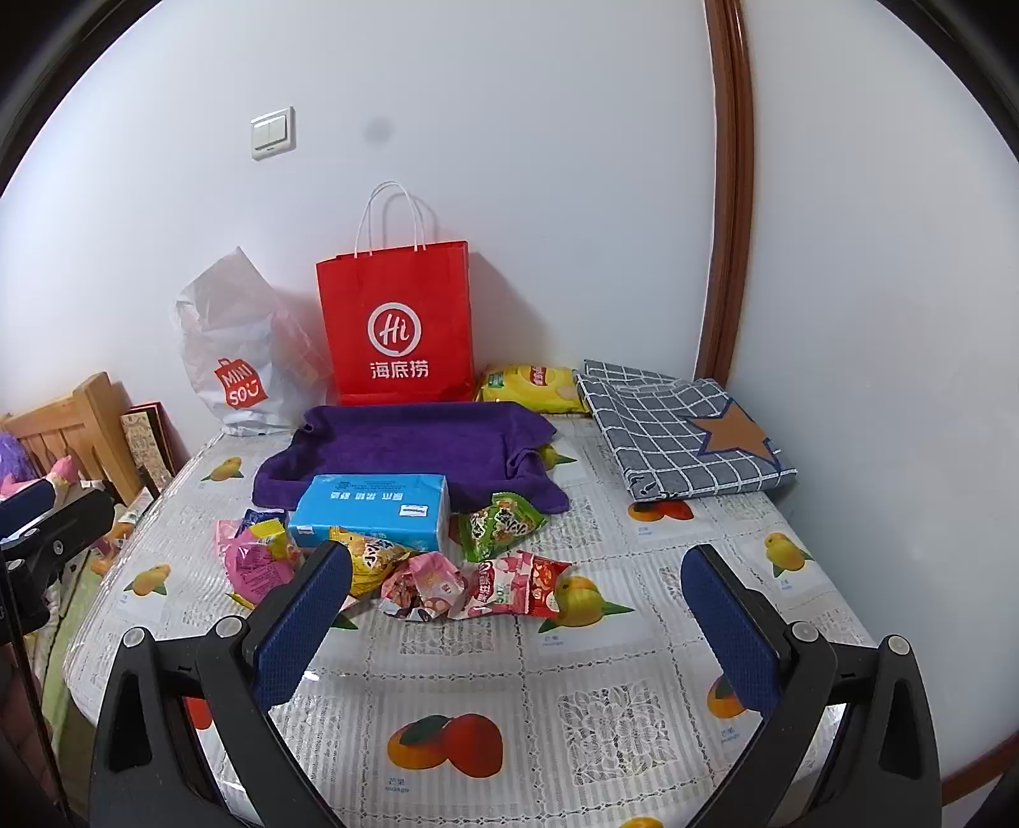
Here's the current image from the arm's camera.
Operator: Checking: how far is the red paper bag at pixel (398, 306) from my camera right now, in cm? No need to be exact.
Robot: Somewhere near 53 cm.
